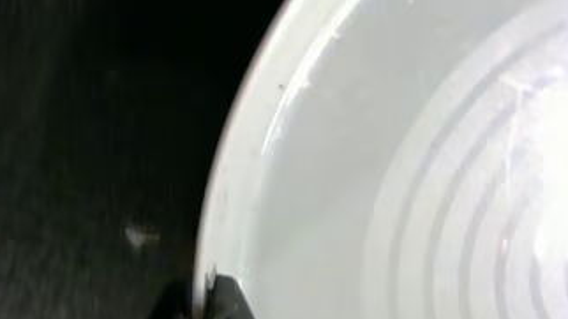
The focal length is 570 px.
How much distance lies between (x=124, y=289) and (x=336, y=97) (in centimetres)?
5.5

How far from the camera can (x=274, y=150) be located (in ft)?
0.356

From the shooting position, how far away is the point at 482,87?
11.3cm

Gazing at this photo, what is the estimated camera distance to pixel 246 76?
103 millimetres

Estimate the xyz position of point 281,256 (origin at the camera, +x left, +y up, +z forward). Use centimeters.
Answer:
(0.1, -1.8, 11.3)

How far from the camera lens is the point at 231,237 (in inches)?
4.30

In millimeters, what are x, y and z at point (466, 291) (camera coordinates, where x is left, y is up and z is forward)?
(-36, -26, 124)

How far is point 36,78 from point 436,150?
0.076m

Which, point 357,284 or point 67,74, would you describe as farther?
point 357,284

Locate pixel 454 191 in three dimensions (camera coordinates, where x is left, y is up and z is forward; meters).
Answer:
(-0.033, -0.006, 0.118)

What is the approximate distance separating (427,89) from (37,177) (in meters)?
0.074

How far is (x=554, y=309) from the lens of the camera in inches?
5.08

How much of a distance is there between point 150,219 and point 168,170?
1.0 centimetres

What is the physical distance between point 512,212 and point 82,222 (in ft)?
0.275

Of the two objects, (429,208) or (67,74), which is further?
(429,208)

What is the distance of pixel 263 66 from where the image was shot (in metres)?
0.104

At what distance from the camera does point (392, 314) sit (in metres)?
0.122

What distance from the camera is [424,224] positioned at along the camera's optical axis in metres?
0.118

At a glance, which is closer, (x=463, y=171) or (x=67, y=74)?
(x=67, y=74)

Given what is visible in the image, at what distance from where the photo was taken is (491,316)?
12.7 cm
